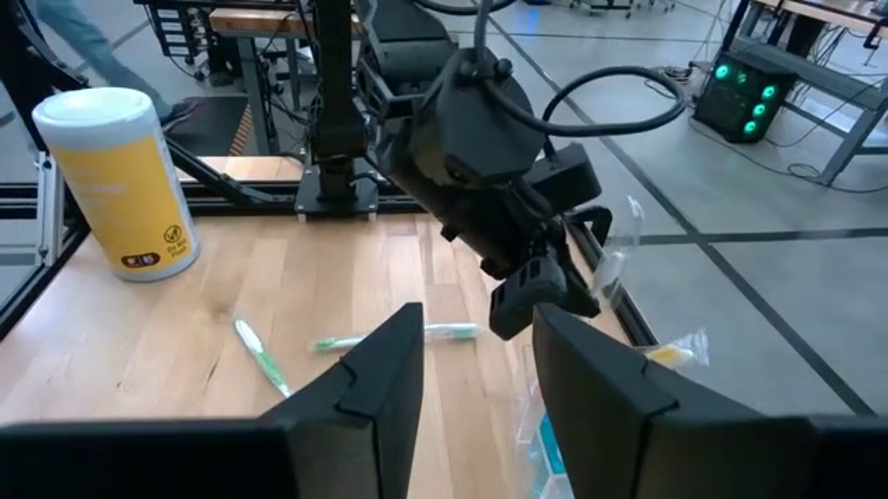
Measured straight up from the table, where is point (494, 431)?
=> About 0.0 cm.
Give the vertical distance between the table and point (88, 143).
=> About 19.1 cm.
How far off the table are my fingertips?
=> About 33.2 cm.
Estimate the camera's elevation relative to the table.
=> About 41.3 cm.
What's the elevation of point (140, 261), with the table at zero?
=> About 3.5 cm.
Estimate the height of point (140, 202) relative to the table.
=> About 11.4 cm.
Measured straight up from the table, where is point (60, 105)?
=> About 21.4 cm.
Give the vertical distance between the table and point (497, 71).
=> About 33.6 cm.
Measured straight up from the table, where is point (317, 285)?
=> About 0.0 cm.
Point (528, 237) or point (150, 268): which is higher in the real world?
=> Point (528, 237).
